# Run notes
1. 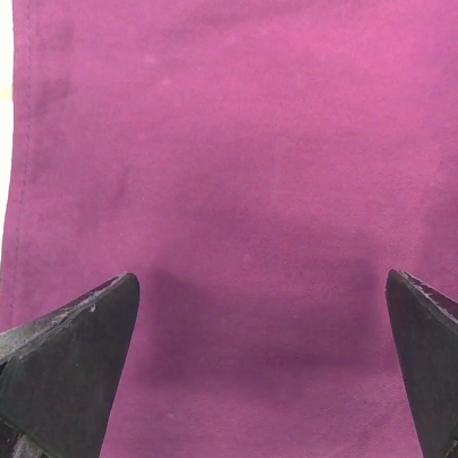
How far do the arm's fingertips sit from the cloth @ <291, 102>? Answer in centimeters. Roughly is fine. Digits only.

7

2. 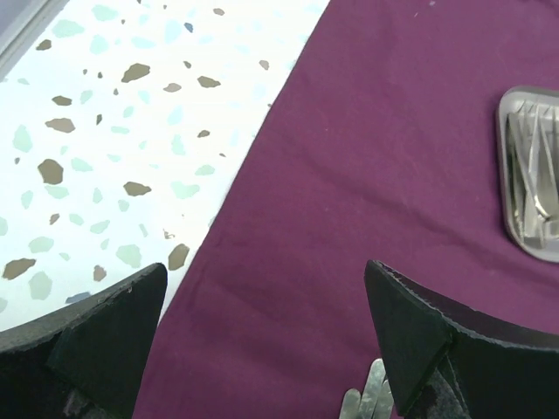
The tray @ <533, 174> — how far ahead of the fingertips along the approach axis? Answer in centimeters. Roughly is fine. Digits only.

14

